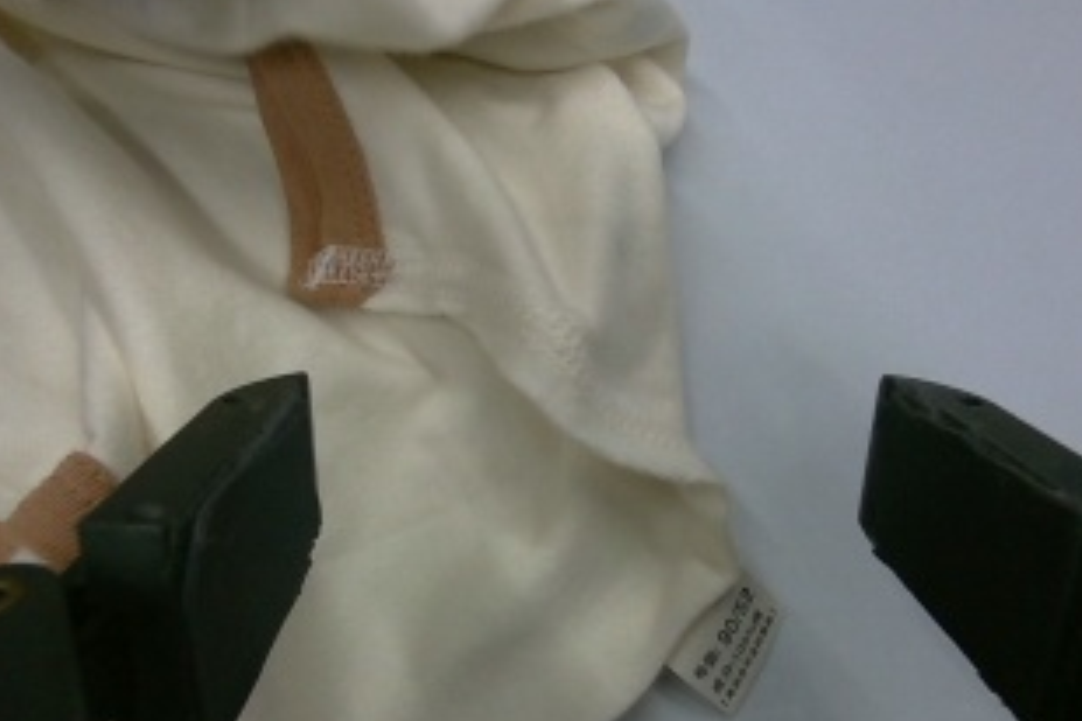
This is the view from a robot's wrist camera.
Q1. Moving the small white size label horizontally to reach the garment @ (558, 390): right or left?
A1. Left.

Q2. Judging by the image, which way, down or up, should the garment @ (558, 390) go to reach the small white size label?
A2. Down.

Q3. Is the small white size label less wide than 3 cm? Answer yes or no.
A3. Yes.

